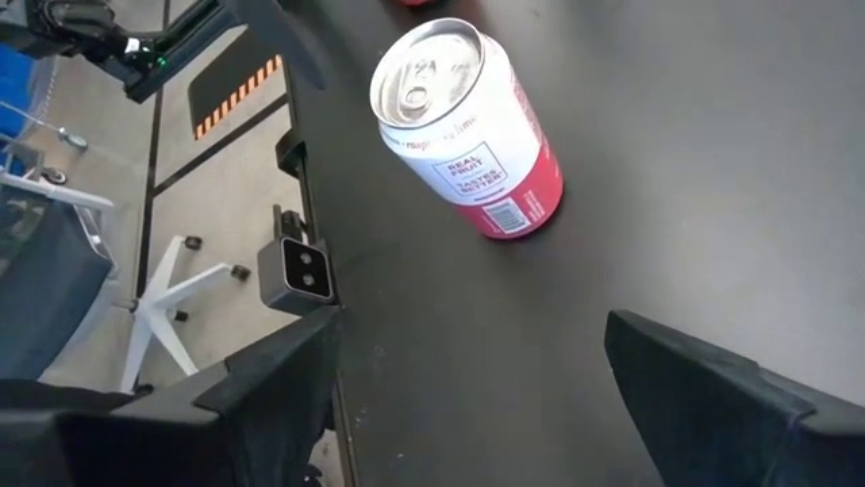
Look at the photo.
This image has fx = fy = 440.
Give the along-axis distance from the fingertip plane to the can located at x=465, y=129. No need to be exact. 90 mm from the fingertips.
